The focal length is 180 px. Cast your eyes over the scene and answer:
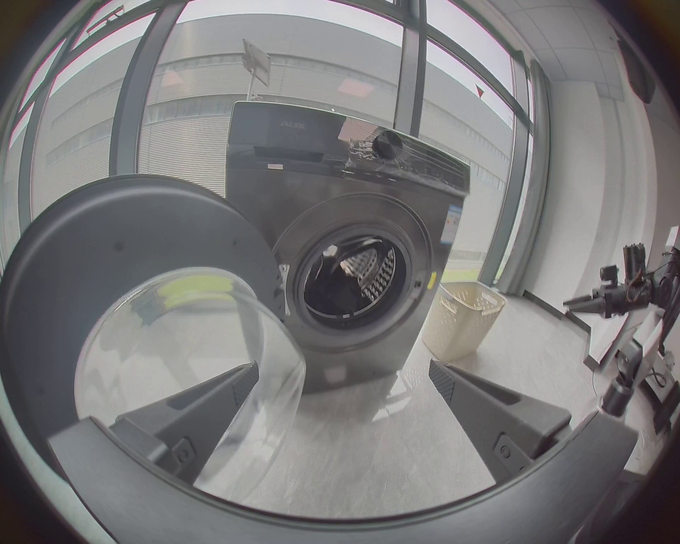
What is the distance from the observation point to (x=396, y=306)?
547mm

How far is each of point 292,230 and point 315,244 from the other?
0.06m

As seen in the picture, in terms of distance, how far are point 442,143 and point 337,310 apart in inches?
48.06

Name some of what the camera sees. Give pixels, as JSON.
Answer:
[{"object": "drum", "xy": [353, 281]}]

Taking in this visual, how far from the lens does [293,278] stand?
1.314 ft

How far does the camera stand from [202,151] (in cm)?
67.9

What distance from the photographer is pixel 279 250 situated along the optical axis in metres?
0.36

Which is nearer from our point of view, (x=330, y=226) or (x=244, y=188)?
(x=244, y=188)

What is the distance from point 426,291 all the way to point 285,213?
470mm

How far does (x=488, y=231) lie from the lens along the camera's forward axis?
1.48 metres

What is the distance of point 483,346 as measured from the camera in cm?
92.2

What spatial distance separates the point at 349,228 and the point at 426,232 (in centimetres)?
22.0

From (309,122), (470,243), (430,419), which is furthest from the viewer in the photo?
(470,243)

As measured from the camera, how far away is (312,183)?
322 mm

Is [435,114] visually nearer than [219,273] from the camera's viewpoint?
No

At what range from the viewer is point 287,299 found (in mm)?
417

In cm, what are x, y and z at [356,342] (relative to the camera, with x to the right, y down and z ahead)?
(5.5, 22.3, 55.8)

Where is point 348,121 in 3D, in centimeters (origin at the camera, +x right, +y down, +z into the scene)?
(1.8, -28.8, 29.2)
